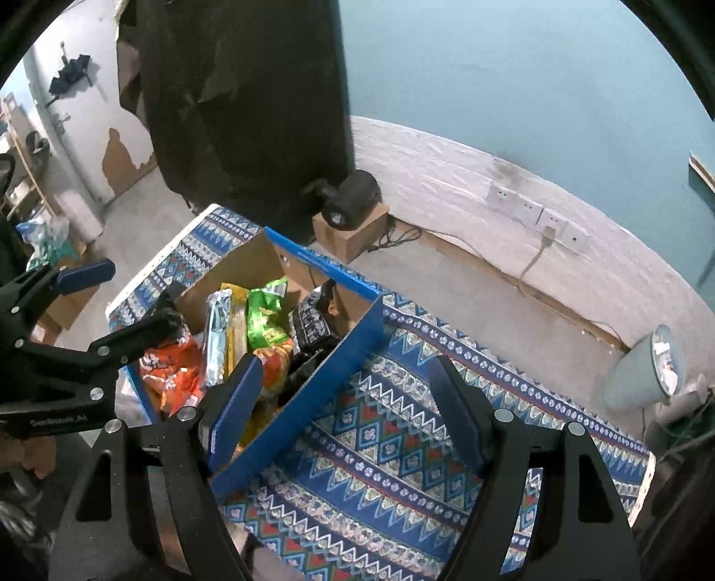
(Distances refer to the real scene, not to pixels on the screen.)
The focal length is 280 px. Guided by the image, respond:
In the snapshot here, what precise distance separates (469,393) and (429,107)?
0.790m

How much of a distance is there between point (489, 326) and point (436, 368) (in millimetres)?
810

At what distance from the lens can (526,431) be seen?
0.197 feet

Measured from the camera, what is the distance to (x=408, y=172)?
33.30 inches

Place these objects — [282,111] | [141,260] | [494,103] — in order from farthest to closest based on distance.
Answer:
[141,260]
[282,111]
[494,103]

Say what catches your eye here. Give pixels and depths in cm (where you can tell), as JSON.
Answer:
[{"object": "cloth", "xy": [402, 447], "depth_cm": 30.5}, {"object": "pale bin", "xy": [644, 371]}]

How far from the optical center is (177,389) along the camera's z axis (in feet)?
0.937

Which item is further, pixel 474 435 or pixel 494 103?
pixel 494 103

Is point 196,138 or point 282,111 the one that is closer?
point 196,138

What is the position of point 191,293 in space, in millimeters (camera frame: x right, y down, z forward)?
(-222, 6, 353)

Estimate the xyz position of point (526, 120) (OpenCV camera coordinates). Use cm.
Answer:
(44.0, -41.2, 47.3)

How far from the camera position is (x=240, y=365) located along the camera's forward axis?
0.099 meters

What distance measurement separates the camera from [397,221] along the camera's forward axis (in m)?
1.044

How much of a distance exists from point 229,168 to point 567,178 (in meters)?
0.867

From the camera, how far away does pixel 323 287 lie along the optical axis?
1.161ft

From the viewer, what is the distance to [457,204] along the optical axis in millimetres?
810

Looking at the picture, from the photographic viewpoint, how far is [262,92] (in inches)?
20.61

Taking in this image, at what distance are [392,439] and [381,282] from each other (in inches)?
25.86
